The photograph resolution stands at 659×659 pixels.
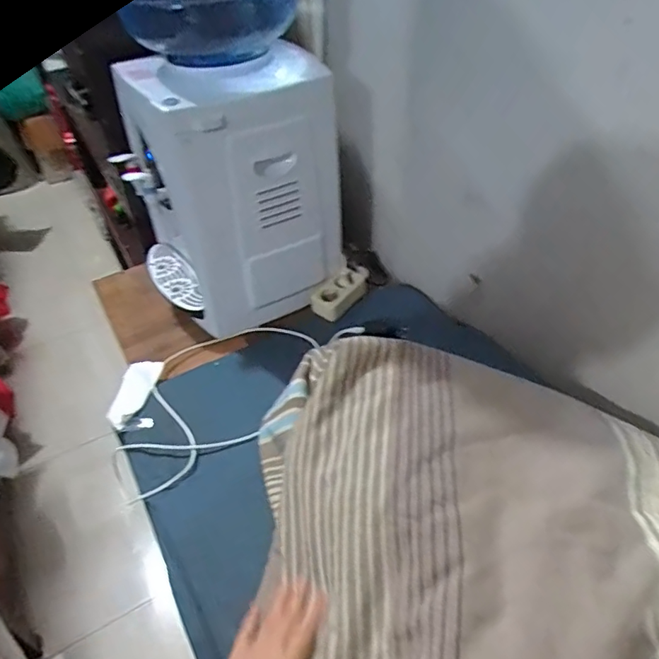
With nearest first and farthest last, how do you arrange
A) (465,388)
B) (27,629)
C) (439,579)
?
(439,579) → (465,388) → (27,629)

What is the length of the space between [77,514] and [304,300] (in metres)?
1.169

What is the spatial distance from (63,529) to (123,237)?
3.218 ft

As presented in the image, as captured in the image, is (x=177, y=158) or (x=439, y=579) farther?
(x=177, y=158)

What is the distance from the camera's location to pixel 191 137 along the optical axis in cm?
73.3

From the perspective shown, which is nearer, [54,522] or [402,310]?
[402,310]

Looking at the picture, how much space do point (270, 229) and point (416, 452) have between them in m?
0.472

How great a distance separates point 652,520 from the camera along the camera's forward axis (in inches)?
20.85

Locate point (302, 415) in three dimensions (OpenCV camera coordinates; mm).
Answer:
(-35, 113, 676)

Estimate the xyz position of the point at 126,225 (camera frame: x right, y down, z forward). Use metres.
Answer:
(-0.755, -0.386, 1.912)

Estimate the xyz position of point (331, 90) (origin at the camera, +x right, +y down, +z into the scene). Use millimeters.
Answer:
(4, -376, 808)

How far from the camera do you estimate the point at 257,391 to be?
3.031 ft

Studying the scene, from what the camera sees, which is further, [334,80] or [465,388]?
[334,80]

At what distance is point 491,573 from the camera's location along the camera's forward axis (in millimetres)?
486

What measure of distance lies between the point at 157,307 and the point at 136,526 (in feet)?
3.105

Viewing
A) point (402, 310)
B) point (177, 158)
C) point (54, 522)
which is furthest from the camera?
point (54, 522)

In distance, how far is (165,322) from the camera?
1020mm

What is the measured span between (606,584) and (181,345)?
0.789 m

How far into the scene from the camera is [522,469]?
567 millimetres

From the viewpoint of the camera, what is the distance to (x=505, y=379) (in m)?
0.696

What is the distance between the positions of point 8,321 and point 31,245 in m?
0.603

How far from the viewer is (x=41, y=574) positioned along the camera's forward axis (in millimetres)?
1638

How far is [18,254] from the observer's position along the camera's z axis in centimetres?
246.4
